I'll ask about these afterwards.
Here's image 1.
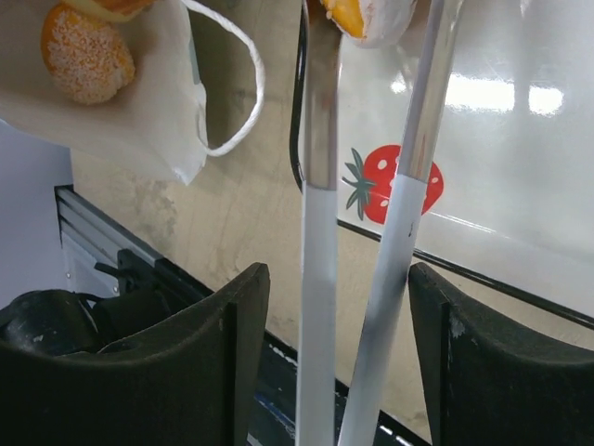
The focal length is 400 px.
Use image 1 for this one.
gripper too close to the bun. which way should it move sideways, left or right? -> right
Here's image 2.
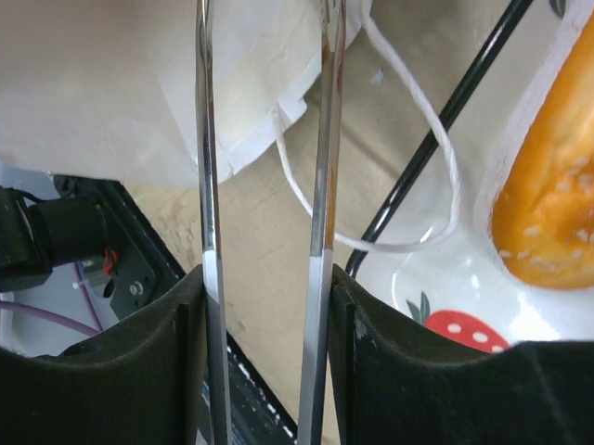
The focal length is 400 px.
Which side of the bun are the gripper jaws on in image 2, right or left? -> left
